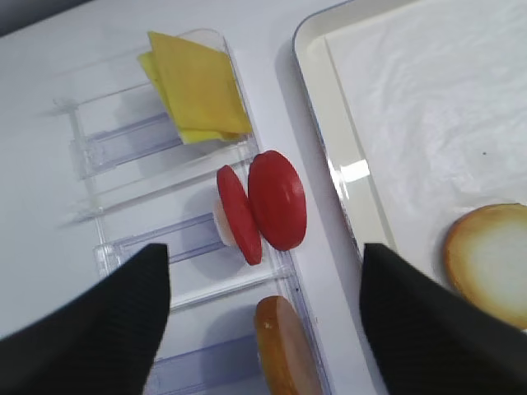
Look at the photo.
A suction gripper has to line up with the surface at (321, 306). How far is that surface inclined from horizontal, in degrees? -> 0°
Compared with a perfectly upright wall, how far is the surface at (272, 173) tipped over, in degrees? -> 54°
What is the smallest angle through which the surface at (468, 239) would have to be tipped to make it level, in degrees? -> 2°
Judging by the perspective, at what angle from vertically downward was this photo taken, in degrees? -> 10°
